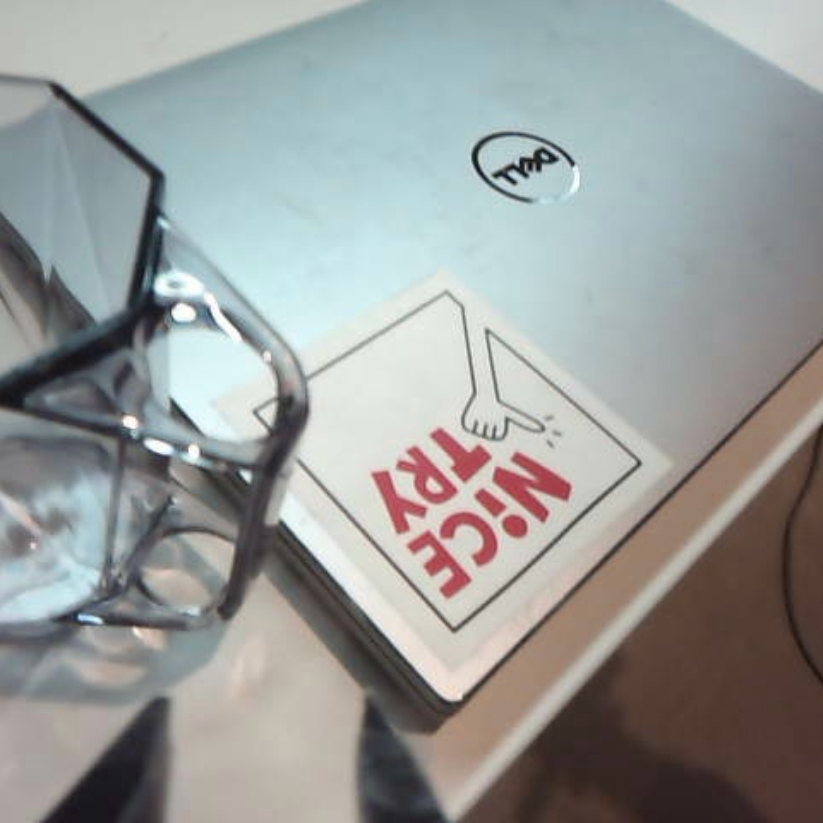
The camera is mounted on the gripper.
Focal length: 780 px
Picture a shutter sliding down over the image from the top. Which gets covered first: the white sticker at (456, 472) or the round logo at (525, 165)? The round logo
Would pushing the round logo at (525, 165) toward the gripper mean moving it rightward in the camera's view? No
